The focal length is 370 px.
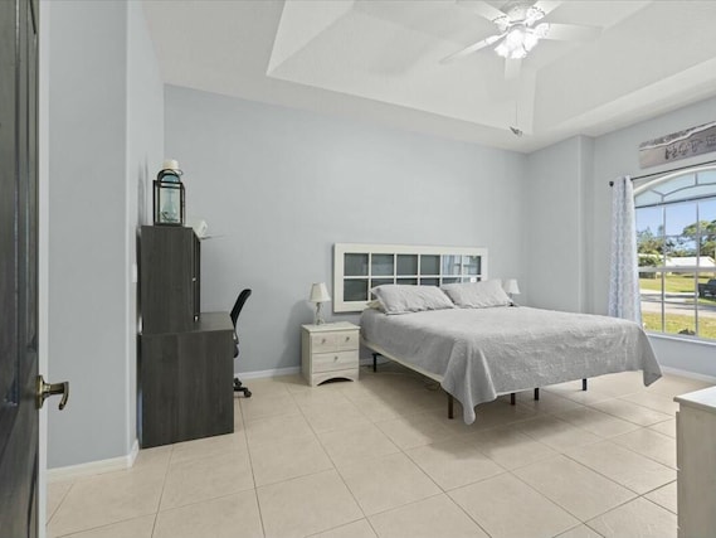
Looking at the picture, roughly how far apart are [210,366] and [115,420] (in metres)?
0.59

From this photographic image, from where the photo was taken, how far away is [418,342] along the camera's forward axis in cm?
303

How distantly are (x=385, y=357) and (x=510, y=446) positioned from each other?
1739 mm

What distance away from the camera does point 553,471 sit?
6.70 ft

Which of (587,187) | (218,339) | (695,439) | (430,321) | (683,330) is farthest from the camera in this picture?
(587,187)

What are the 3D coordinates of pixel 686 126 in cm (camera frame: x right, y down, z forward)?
(352, -152, 376)

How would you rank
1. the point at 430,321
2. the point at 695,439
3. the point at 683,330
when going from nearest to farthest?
the point at 695,439, the point at 430,321, the point at 683,330

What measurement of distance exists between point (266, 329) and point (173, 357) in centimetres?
145

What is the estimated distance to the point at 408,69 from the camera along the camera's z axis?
144 inches

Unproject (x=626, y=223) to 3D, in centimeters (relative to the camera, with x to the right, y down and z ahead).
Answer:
(320, -54, 422)

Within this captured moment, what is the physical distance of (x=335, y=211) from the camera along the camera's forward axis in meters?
4.23

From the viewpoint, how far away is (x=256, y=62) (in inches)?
125

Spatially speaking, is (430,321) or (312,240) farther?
(312,240)

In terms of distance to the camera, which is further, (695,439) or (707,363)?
(707,363)

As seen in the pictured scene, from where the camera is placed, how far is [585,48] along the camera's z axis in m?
3.49

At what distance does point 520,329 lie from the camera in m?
2.71

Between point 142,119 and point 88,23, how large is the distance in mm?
603

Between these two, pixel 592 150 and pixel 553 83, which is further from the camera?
pixel 592 150

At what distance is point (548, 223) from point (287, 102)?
382cm

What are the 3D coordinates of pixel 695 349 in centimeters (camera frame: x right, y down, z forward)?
(354, 84, 369)

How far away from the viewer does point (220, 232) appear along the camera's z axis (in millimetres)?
3759

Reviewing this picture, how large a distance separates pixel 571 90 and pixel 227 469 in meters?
4.72

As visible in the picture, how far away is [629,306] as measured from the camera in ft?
13.6
